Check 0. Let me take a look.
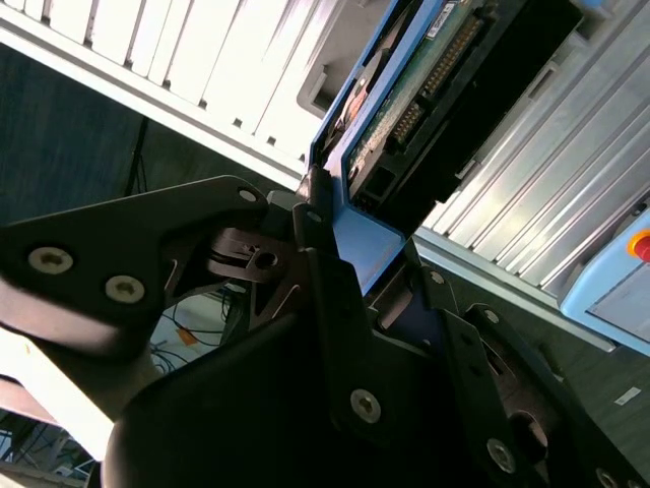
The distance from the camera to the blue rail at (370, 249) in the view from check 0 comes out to 13.6 cm.
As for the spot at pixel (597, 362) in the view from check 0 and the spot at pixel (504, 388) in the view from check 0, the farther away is the spot at pixel (597, 362) in the view from check 0.
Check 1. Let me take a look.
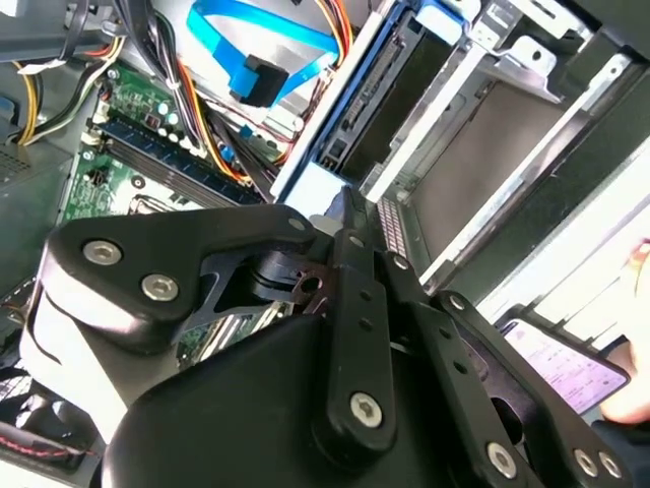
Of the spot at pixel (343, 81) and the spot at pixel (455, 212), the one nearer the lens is the spot at pixel (343, 81).
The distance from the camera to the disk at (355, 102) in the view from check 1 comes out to 16.4 cm.
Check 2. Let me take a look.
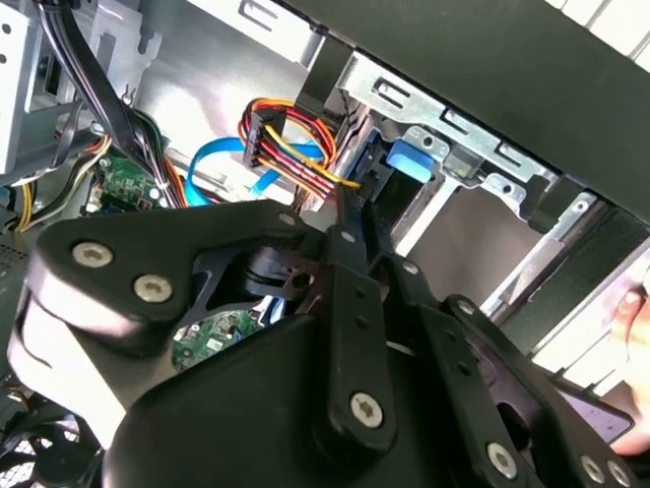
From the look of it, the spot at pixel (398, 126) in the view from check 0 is 12.6 cm from the camera.
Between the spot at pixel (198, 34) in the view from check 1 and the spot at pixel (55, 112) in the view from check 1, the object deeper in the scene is the spot at pixel (55, 112) in the view from check 1.
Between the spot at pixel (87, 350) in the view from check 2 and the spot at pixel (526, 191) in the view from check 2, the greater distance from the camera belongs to the spot at pixel (526, 191) in the view from check 2.
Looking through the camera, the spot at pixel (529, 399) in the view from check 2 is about 9.5 cm away.
